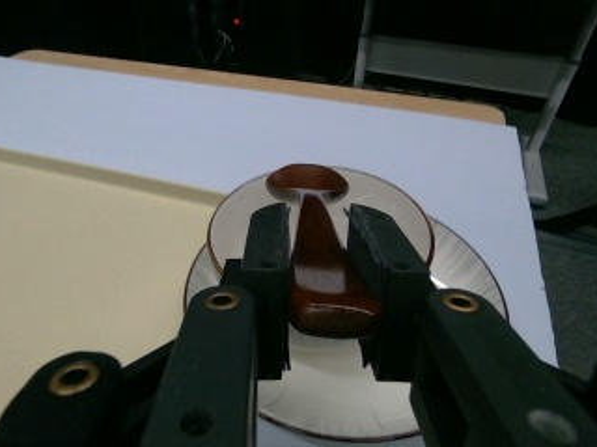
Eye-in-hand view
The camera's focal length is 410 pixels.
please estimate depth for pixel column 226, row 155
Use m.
0.381 m
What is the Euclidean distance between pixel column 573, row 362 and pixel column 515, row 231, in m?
0.865 m
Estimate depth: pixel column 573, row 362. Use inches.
38.1 in
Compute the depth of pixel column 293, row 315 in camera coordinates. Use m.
0.082 m
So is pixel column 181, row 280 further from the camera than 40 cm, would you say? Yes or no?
no
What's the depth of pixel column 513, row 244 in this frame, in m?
0.309 m
